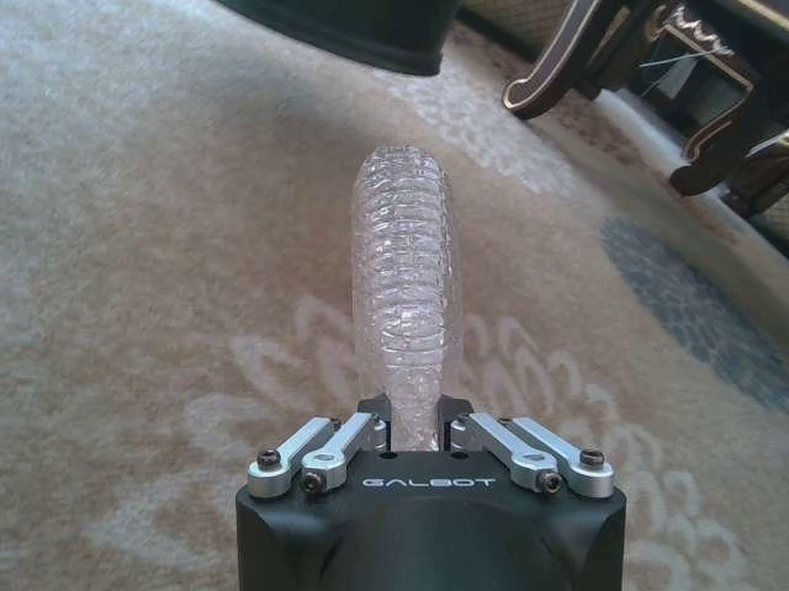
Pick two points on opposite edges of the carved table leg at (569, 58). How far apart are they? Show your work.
Real span ≈ 7.7 cm
Edge pixels: (550, 43), (583, 69)
Span in the image = √((583 − 550)² + (69 − 43)²) = 42 px
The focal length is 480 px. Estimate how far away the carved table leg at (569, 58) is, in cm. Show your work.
Depth = focal length × real span ÷ span in the image = 480 × 7.7 ÷ 42 = 88.0 cm
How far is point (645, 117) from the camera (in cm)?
219.5
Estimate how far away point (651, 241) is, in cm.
83.9
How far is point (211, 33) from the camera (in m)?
0.496
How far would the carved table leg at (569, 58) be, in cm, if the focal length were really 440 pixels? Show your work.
Depth = focal length × real span ÷ span in the image = 440 × 7.7 ÷ 42 = 80.7 cm
